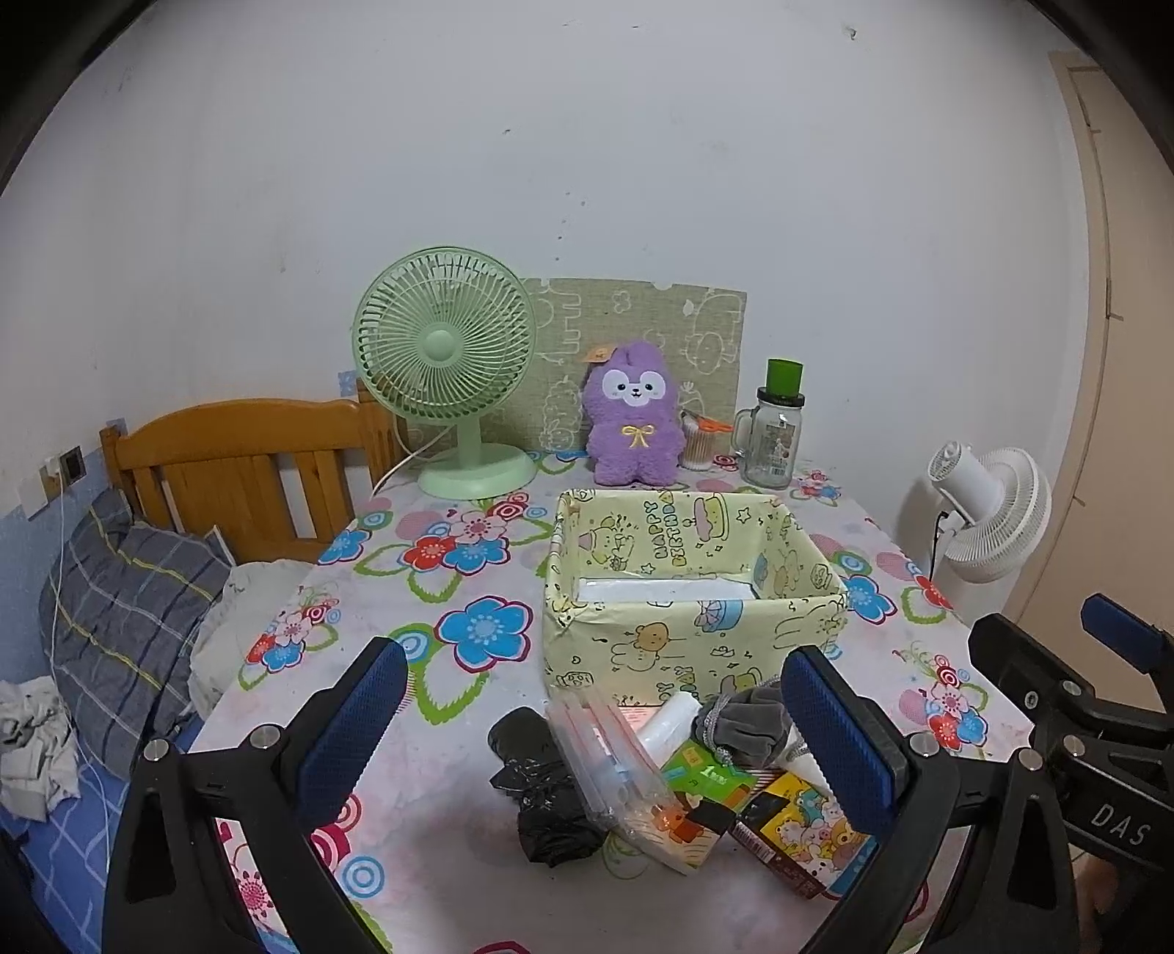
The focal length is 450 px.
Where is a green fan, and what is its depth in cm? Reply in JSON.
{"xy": [442, 332], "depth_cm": 43.9}
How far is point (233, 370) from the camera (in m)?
0.636
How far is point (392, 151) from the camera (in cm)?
49.6
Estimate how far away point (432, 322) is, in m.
0.438
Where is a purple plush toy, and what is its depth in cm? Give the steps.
Position in the image: (629, 395)
Endpoints: (591, 419), (677, 411)
Size in pixels = sqrt((677 - 591)^2 + (419 - 411)^2) = 86 px
Physical size ≈ 12.3 cm
Distance = focal length * physical size / size in pixels = 450 * 12.3 / 86 = 64.4 cm
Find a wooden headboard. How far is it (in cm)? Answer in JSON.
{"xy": [213, 455], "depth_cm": 68.6}
